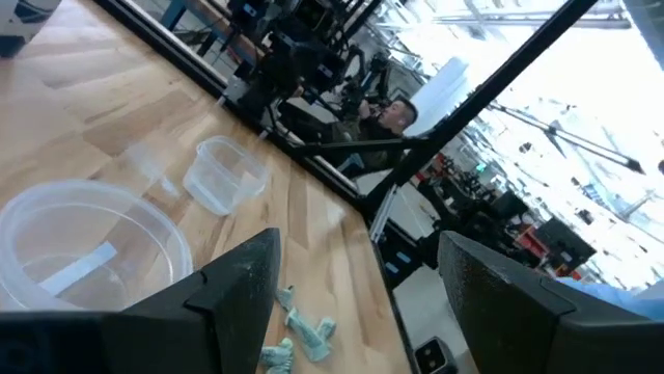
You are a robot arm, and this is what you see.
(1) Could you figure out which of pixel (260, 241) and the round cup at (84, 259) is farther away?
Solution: I'd go with the round cup at (84, 259).
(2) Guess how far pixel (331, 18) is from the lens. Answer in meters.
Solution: 0.533 m.
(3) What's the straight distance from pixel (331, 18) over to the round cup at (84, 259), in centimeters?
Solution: 47.0 cm
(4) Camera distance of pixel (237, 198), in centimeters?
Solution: The depth is 45.7 cm.
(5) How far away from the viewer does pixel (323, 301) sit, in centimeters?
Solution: Looks like 42.3 cm.
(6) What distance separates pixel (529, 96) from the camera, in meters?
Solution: About 3.855 m from the camera.
